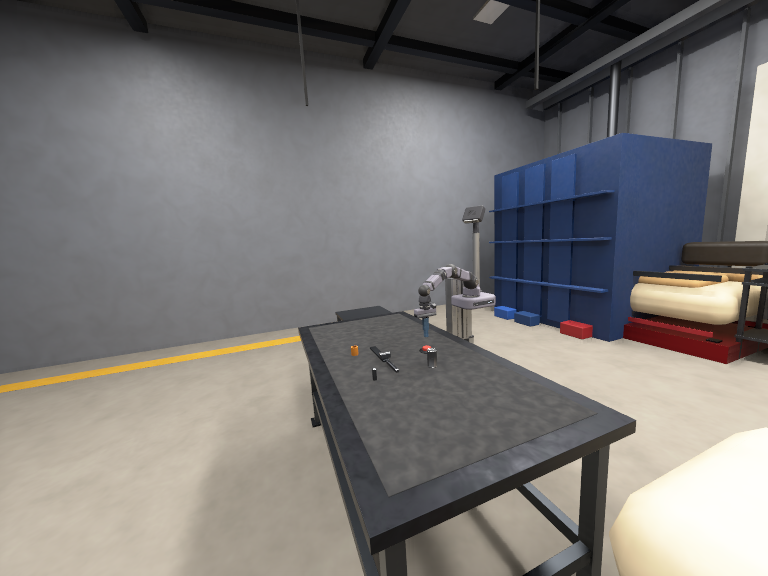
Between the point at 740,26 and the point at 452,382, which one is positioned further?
the point at 740,26

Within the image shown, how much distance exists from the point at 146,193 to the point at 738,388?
7.697 m

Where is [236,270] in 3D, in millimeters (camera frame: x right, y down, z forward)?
(-2640, -313, 5125)

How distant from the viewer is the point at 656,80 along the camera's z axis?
5152 millimetres

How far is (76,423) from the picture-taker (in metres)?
2.776

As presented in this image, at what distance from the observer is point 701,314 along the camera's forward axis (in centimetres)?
335.5

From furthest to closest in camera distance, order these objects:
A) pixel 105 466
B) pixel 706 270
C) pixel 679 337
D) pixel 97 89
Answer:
pixel 97 89, pixel 706 270, pixel 679 337, pixel 105 466

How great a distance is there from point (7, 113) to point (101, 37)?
163.5 centimetres

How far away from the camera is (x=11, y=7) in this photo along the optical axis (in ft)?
12.392

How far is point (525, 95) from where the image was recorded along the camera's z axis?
22.715ft

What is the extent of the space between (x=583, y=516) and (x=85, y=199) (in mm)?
6507

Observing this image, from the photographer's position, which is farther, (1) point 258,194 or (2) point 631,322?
(1) point 258,194

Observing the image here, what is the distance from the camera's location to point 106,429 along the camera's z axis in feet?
8.685

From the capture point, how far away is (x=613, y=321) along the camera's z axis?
3.930 metres

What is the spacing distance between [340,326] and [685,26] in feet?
23.960

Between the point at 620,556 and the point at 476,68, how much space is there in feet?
24.715

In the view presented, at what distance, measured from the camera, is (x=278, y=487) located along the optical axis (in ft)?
6.181

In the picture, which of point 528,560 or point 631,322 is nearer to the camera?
point 528,560

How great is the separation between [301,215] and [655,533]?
556.8 centimetres

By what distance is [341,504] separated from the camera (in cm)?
173.2

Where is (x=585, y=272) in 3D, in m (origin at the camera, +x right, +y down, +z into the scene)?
(2.915, -0.224, 4.143)

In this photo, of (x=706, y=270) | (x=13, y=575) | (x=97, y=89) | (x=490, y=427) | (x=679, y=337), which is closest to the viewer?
(x=490, y=427)

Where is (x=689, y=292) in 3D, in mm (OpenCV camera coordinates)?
(3702, 55, 3471)
